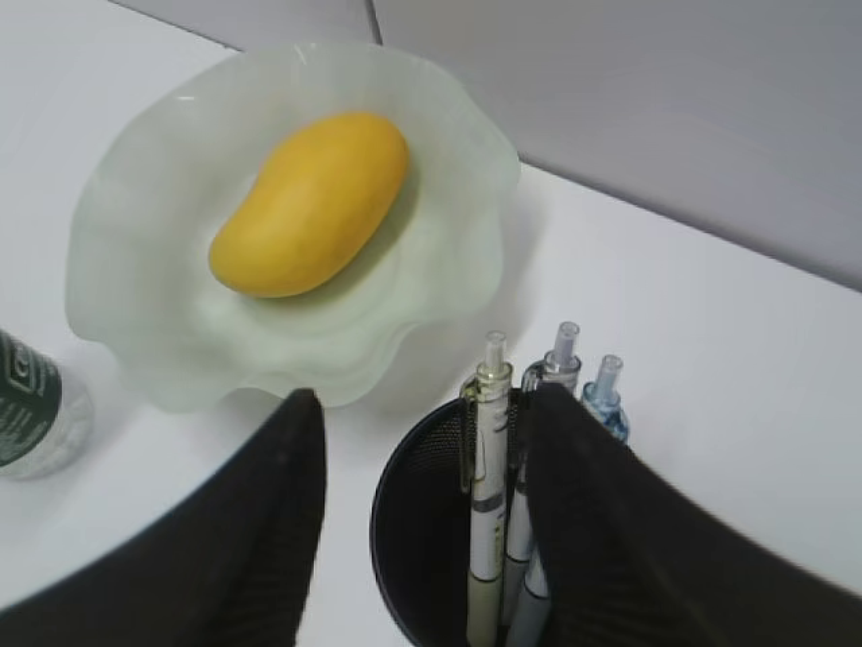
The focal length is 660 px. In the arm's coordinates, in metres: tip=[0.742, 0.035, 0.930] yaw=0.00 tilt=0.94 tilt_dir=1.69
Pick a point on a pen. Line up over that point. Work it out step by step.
Pen: pixel (489, 387)
Where the gripper would land: (471, 530)
Gap right in the image ~ 0.010 m
Gap up in the image ~ 0.030 m
Image right, in the arm's axes = (cos(yaw), sin(yaw)) = (cos(0.00), sin(0.00)) = (1.000, 0.000)
Image up, in the arm's axes = (-sin(yaw), cos(yaw)) = (0.000, 1.000)
Move = gap right * image right + gap up * image up = 0.010 * (1.000, 0.000) + 0.030 * (0.000, 1.000) = (0.010, 0.030) m
New position = tip + move = (0.742, 0.035) + (0.010, 0.030) = (0.752, 0.065) m
Length of the move = sqrt(0.010**2 + 0.030**2) = 0.032 m
Lined up to begin with (within 0.02 m)? 0.032 >= 0.02, so no
